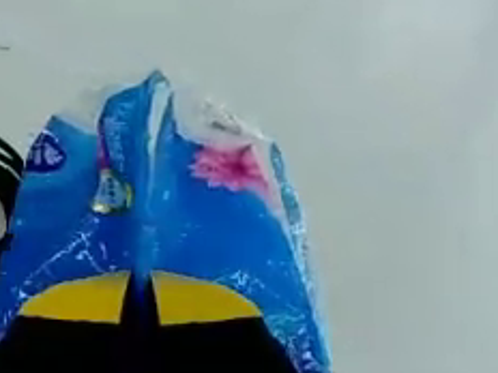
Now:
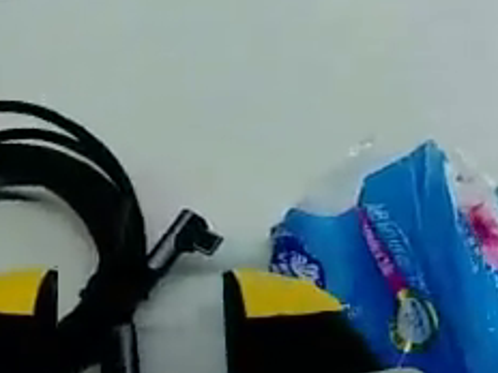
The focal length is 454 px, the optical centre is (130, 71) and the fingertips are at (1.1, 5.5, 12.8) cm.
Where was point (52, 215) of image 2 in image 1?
out of view
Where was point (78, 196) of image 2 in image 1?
[5, 197]
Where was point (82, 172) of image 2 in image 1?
[12, 183]
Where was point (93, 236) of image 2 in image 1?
[6, 221]
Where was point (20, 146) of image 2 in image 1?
out of view
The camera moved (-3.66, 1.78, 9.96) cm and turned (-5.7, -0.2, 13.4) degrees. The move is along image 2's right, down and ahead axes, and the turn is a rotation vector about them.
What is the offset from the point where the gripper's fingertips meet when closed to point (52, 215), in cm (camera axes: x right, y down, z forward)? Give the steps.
Same point in image 1: out of view, so can't triangulate
Depth by eye ≈ 16.8 cm
Right of the camera ≈ -3.0 cm
Down from the camera ≈ 5.6 cm
Offset = (right, down, depth) − fingertips = (-3.0, 5.6, 16.8) − (1.1, 5.5, 12.8) = (-4.1, 0.1, 4.0) cm
Would closing now pinch that exact spot? no
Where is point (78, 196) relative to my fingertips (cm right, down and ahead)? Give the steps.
Same point in image 1: (5, 197)
Lens distortion: too large to triangulate
Depth by eye ≈ 16.2 cm
Right of the camera = (x − centre x) × depth ÷ focal length = (78 − 130) × 16.2 ÷ 454 = -1.9 cm
Down from the camera = (y − centre y) × depth ÷ focal length = (196 − 71) × 16.2 ÷ 454 = 4.5 cm
Offset = (right, down, depth) − fingertips = (-1.9, 4.5, 16.2) − (1.1, 5.5, 12.8) = (-3.0, -1.0, 3.4) cm
Would closing now pinch that exact spot? no
